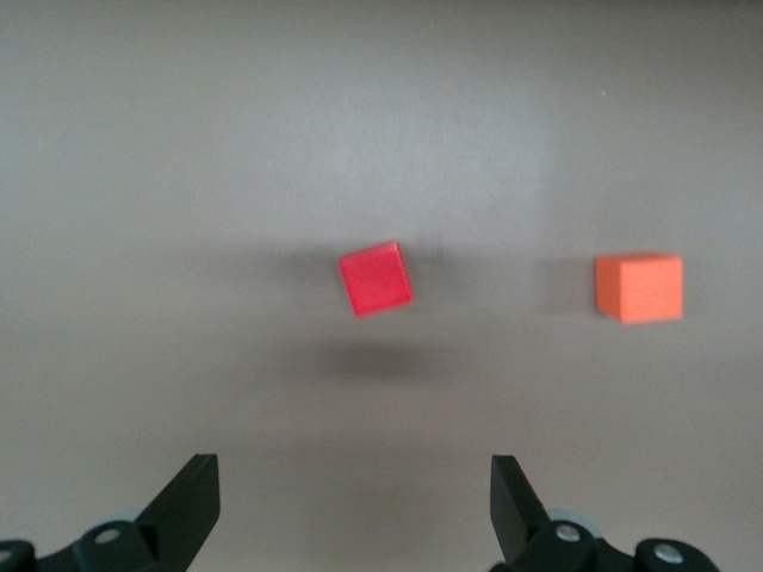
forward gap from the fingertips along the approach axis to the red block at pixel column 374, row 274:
22.0 cm
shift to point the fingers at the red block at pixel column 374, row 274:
right 0.2 cm; up 5.7 cm
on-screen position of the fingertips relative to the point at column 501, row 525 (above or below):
above
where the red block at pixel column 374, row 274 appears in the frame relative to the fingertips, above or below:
above
